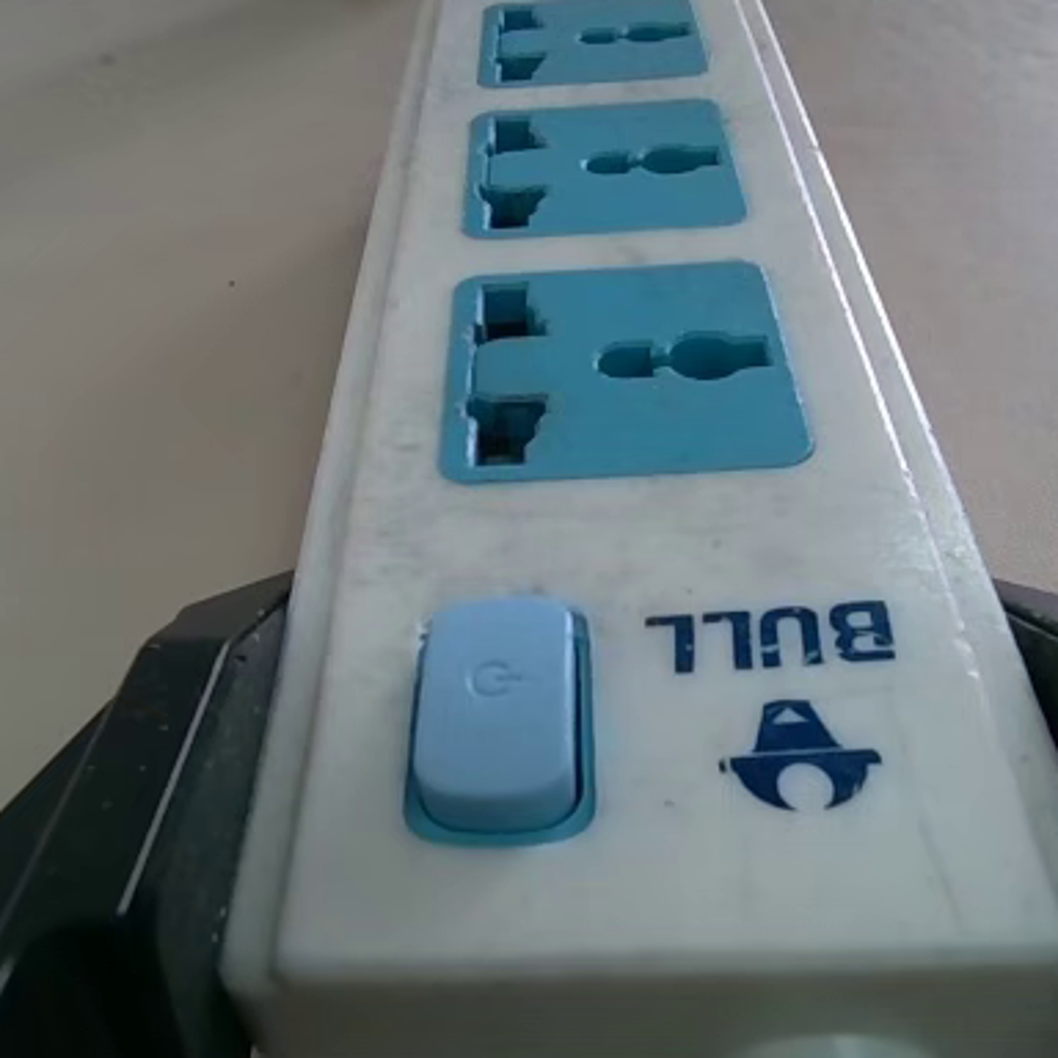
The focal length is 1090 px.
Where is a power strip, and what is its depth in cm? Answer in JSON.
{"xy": [665, 825], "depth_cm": 7.0}
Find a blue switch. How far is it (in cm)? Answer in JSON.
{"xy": [500, 731], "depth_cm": 7.2}
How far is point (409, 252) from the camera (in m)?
0.125
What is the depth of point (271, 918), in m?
0.068
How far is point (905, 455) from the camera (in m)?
0.094
